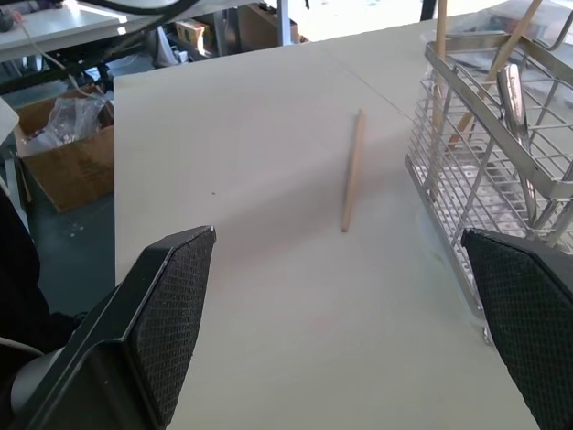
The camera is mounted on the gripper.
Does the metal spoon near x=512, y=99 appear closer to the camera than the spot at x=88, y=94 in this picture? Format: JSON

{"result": true}

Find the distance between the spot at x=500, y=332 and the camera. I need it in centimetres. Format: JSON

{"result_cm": 8.4}

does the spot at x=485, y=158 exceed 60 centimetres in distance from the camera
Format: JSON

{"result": false}

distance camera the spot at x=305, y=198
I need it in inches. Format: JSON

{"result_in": 15.1}

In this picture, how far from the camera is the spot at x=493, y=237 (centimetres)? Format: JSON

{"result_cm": 8.9}

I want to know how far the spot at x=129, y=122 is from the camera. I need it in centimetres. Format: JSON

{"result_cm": 53.1}

